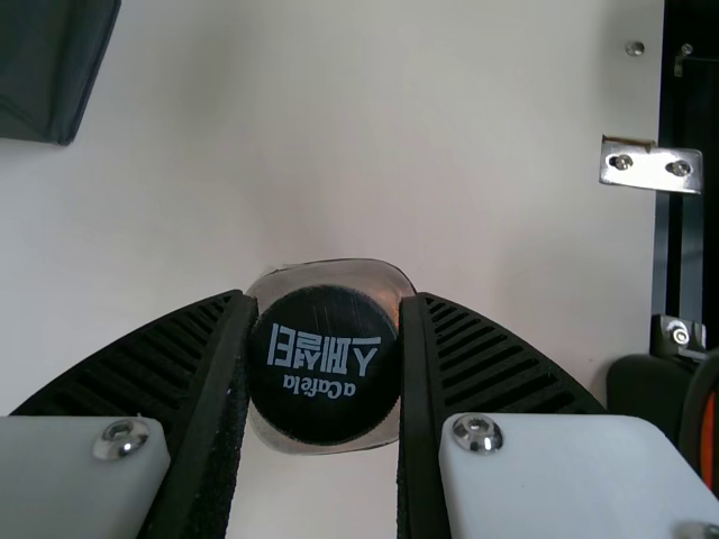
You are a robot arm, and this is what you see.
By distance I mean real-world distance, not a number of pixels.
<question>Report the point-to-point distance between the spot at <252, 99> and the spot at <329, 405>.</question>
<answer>~30 centimeters</answer>
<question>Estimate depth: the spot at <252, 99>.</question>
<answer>~35 centimeters</answer>
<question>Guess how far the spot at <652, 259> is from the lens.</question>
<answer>~30 centimeters</answer>
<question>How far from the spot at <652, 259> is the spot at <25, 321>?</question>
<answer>~45 centimeters</answer>
